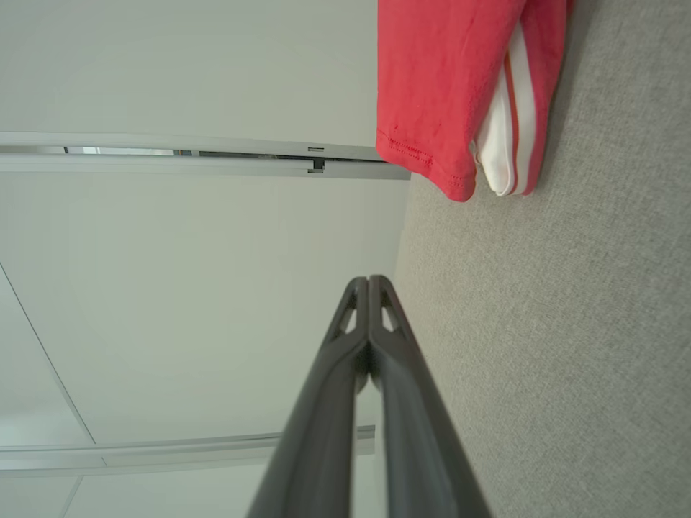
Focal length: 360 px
Operator: Report the depth value at the surface at <168, 354>.
Robot: 102.6 cm.
Operator: In three-dimensional space, how far apart are the surface at <142, 234> and the surface at <43, 428>?
Robot: Looks like 74.1 cm.
Operator: How far away from the viewer does the surface at <160, 192> sit?
Robot: Estimated at 79.0 cm.
Operator: If I'm looking through this camera, how far away is the surface at <93, 402>?
Robot: The surface at <93, 402> sits about 111.2 cm away.
Operator: Depth-wise, the surface at <525, 220> or the surface at <142, 234>: which comes first?
Robot: That would be the surface at <525, 220>.
Operator: The surface at <126, 309> is how far from the camera?
Robot: I'd estimate 93.0 cm.
